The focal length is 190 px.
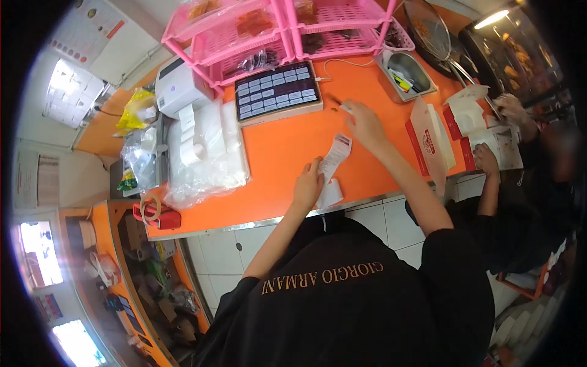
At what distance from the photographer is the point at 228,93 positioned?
587 mm

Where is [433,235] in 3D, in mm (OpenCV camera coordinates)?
(1284, 480, 1376)

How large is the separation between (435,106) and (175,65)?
0.970 meters

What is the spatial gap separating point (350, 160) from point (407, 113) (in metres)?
0.254

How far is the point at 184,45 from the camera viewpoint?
1.624ft

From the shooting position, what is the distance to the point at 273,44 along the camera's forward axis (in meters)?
0.566

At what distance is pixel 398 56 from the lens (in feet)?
1.540

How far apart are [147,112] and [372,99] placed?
2.695 ft

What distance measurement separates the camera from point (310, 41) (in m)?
0.532

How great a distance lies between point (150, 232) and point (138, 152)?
1.188ft

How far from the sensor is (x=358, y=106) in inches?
14.98

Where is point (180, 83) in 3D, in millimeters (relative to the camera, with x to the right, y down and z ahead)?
(-376, -325, 448)

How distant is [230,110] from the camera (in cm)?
56.0

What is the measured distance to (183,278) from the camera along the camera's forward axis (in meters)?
1.319

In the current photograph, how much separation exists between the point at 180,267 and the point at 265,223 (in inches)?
55.91

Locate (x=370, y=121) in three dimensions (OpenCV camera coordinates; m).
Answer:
(0.156, -0.135, 0.365)

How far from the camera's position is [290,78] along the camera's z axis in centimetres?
51.1

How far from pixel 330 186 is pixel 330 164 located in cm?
6.2
